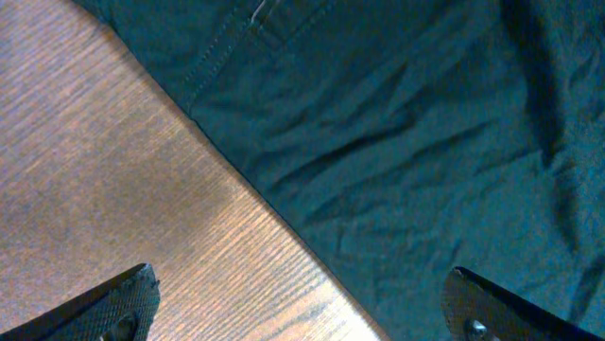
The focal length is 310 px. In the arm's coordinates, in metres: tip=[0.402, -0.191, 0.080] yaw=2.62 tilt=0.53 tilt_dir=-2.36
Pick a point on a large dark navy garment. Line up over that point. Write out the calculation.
Large dark navy garment: pixel (402, 114)
Spot straight below the gripper: (276, 239)
Gap right in the image ≈ 0.084 m
Gap up in the image ≈ 0.081 m
Image right, in the arm's axes = (cos(yaw), sin(yaw)) = (cos(2.62), sin(2.62)) = (-0.867, 0.498)
Image up, in the arm's axes = (-sin(yaw), cos(yaw)) = (-0.498, -0.867)
Move = gap right × image right + gap up × image up = 0.084 × (-0.867, 0.498) + 0.081 × (-0.498, -0.867) = (-0.113, -0.028) m
Target = tip + move = (0.402, -0.191) + (-0.113, -0.028) = (0.289, -0.219) m
Length of the move = √((-0.113)² + (-0.028)²) = 0.116 m
Lined up already (within 0.02 m)? 0.116 ≥ 0.02, so no
